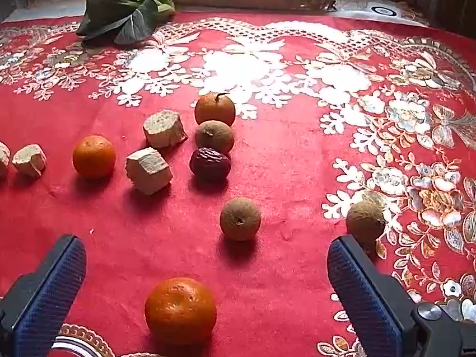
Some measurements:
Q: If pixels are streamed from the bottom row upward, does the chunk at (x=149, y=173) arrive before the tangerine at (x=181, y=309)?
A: No.
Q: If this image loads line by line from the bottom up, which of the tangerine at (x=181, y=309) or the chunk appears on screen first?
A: The tangerine.
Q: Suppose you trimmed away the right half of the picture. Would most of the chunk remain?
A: Yes.
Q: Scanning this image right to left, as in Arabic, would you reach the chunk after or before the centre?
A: After.
